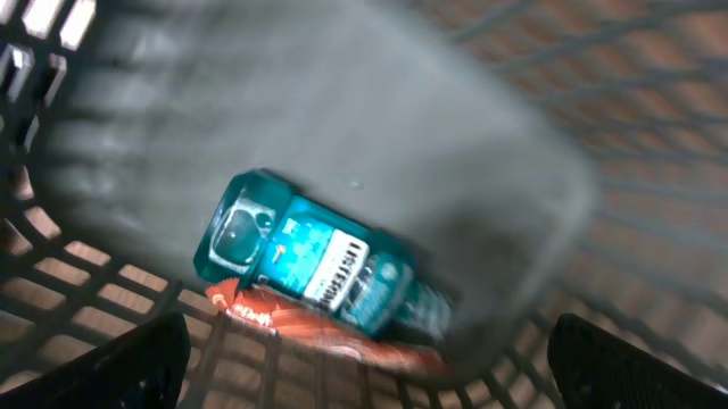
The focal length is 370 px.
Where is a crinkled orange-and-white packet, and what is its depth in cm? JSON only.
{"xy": [254, 306], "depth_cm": 22.3}
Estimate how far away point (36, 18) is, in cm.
17.1
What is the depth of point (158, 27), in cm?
21.9
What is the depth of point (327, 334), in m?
0.24
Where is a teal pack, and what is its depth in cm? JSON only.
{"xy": [281, 243], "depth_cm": 23.3}
